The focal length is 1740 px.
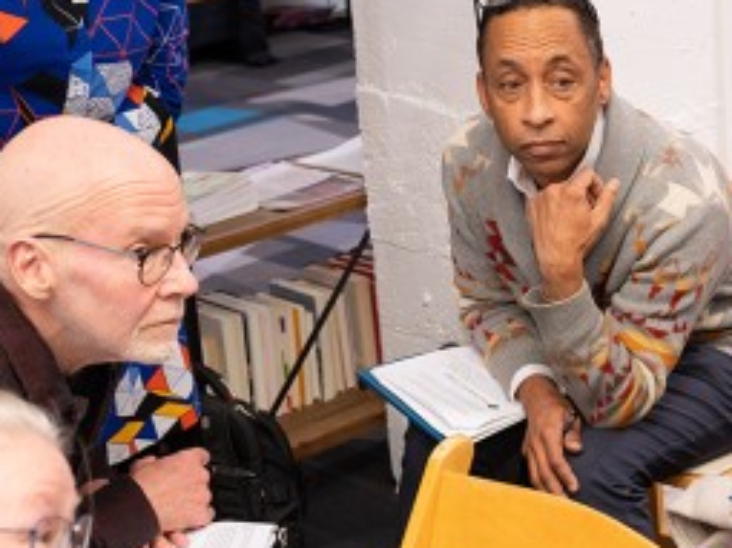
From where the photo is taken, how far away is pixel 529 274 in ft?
10.2

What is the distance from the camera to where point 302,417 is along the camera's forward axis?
4132 mm

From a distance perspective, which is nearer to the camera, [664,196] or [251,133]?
[664,196]

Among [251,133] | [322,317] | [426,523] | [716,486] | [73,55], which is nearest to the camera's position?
[426,523]

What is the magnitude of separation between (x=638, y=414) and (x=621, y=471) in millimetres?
106

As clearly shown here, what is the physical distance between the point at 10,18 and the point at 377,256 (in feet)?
3.72

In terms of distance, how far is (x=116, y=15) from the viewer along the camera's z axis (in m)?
3.26

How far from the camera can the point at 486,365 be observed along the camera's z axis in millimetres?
3186

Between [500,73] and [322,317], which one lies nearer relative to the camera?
[500,73]

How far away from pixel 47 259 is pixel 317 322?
5.75 ft

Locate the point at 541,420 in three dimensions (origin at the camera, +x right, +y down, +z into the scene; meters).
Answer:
(0.30, 0.25, 2.99)

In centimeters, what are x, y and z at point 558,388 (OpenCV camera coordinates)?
(34, 20, 304)

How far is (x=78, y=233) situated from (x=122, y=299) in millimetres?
103

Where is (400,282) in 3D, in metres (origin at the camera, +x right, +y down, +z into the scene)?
(0.08, 0.02, 3.95)

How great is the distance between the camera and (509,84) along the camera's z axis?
116 inches

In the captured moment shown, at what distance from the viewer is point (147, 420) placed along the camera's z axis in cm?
310

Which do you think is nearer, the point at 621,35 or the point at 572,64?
the point at 572,64

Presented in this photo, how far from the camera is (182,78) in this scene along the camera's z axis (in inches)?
136

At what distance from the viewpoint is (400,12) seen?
3.73 metres

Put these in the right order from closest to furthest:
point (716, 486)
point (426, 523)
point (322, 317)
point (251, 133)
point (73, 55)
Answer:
1. point (426, 523)
2. point (716, 486)
3. point (73, 55)
4. point (322, 317)
5. point (251, 133)

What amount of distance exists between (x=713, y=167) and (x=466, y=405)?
0.61m

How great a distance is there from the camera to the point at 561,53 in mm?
2891

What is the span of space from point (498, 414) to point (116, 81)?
946mm
